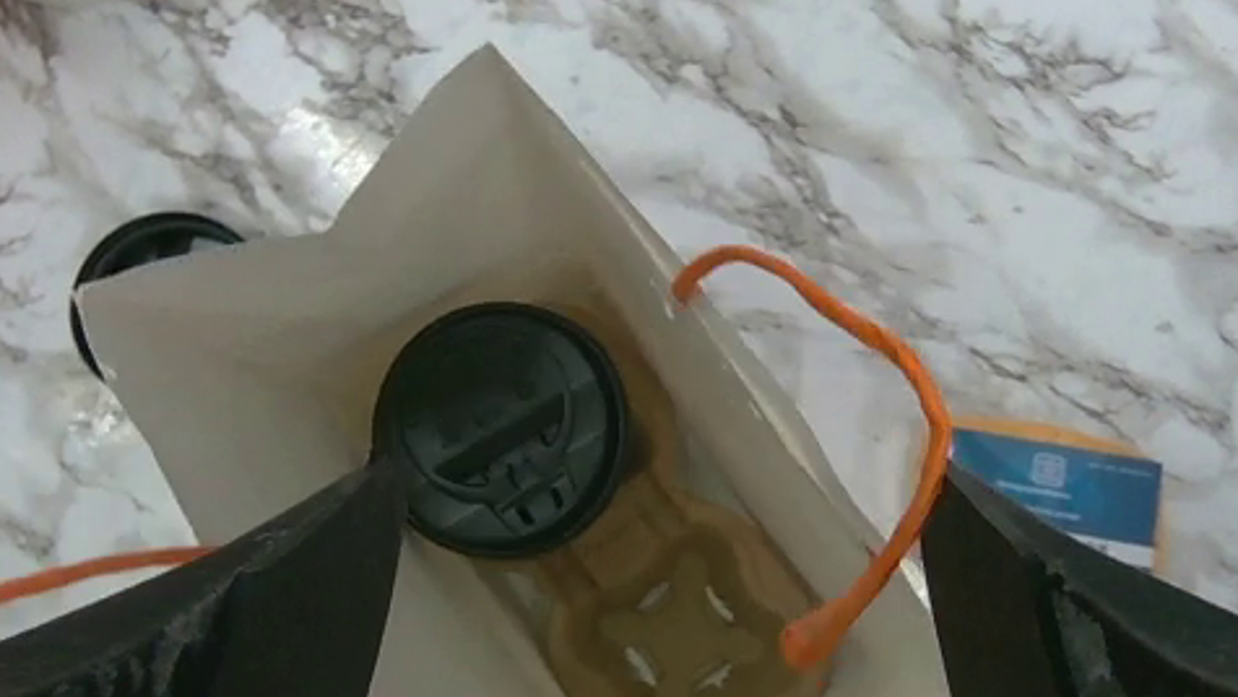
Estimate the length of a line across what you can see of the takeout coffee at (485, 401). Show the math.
Physical size ≈ 8.9 cm
Edges: (435, 321), (571, 539)
Size in the image = √((571 - 435)² + (539 - 321)²) = 257 px
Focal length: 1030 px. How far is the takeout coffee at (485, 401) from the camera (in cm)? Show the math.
Distance = focal length · physical size / size in the image = 1030 · 8.9 / 257 = 35.7 cm
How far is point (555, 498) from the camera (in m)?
0.352
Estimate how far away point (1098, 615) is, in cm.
8.7
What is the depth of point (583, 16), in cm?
51.9
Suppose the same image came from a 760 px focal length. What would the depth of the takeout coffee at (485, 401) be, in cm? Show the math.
Distance = focal length · physical size / size in the image = 760 · 8.9 / 257 = 26.3 cm
